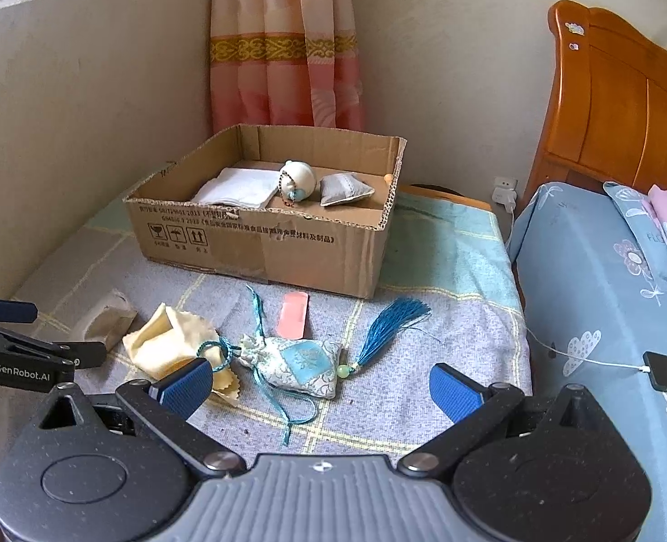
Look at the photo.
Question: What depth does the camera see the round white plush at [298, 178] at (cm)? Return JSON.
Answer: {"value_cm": 36.6}

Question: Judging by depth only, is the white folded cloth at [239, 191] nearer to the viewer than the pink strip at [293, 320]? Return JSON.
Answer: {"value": false}

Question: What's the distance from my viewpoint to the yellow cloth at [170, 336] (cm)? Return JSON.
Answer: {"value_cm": 23.2}

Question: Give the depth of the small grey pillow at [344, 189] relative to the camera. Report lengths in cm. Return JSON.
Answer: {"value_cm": 37.7}

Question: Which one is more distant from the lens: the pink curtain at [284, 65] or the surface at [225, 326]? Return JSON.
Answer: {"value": "pink curtain at [284, 65]"}

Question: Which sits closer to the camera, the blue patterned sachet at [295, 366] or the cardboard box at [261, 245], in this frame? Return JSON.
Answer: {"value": "blue patterned sachet"}

